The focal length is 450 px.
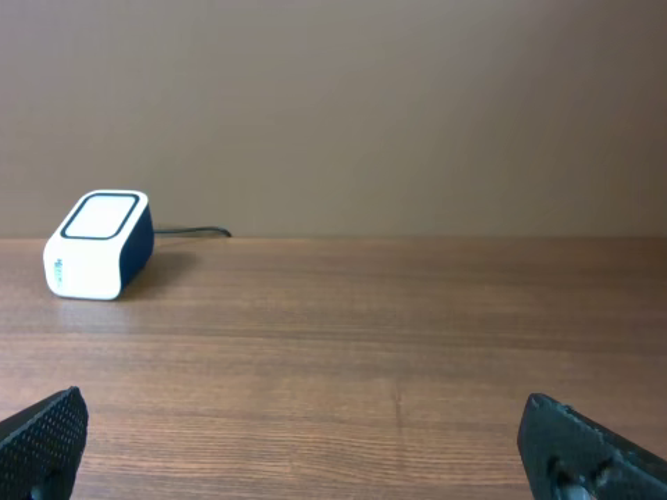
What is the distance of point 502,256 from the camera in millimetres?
593

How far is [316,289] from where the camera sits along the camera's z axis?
1.666 feet

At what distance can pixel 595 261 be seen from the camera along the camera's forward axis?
0.581 metres

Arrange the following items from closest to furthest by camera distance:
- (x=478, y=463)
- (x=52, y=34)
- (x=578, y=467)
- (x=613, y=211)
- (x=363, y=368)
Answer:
(x=578, y=467)
(x=478, y=463)
(x=363, y=368)
(x=52, y=34)
(x=613, y=211)

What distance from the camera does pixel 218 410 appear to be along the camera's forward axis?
0.340 meters

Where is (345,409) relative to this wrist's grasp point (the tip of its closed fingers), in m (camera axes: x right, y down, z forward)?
(0.015, 0.087, 0.252)

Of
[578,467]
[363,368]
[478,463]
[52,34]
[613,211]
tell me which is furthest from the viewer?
[613,211]

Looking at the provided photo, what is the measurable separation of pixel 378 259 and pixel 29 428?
51.9 cm

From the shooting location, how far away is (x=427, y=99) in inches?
22.24

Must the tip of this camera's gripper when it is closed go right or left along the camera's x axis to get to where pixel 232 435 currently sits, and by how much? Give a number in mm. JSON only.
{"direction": "left", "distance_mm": 66}

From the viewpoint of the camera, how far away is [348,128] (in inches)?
22.74

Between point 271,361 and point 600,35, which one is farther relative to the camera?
point 600,35

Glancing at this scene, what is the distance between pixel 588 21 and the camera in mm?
532

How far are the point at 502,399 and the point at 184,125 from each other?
476 millimetres

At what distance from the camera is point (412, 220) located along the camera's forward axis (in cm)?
63.5

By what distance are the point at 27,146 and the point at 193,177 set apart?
0.745 ft

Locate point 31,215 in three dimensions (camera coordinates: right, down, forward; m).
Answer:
(-0.435, -0.049, 0.617)

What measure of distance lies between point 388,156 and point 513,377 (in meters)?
0.320

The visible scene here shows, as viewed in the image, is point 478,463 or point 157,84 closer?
point 478,463

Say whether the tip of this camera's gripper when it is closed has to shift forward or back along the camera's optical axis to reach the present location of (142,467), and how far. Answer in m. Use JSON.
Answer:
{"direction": "forward", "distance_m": 0.197}

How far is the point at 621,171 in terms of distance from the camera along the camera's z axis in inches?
24.04

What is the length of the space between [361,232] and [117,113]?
36.1 centimetres

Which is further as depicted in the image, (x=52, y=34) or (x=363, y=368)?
(x=52, y=34)

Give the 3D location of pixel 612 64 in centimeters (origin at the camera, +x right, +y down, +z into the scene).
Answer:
(33.0, -22.1, 55.3)

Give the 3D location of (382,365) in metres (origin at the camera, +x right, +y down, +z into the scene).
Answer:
(0.042, 0.100, 0.392)

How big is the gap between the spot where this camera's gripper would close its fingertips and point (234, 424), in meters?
0.260

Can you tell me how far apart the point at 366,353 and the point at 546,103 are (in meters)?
0.396
